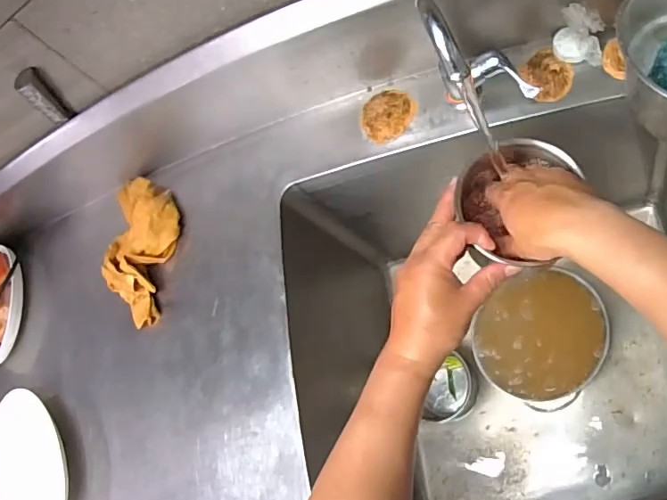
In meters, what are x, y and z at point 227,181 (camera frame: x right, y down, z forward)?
(-0.153, -0.095, 0.763)

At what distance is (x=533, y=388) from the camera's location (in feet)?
2.375

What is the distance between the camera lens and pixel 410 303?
0.453m

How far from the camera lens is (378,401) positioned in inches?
16.74

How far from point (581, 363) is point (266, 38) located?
0.607m

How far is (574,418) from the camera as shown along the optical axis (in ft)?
2.587

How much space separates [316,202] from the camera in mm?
766

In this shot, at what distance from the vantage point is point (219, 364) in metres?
0.676

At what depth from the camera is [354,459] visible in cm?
40.0

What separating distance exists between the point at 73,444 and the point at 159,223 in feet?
1.247

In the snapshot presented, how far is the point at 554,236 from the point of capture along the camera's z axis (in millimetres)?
407

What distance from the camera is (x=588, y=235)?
15.00 inches

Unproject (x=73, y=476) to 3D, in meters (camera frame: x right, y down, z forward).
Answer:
(-0.448, 0.344, 0.765)

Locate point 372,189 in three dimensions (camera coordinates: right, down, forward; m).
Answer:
(0.053, -0.083, 0.766)

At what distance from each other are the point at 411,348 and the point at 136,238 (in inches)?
18.94
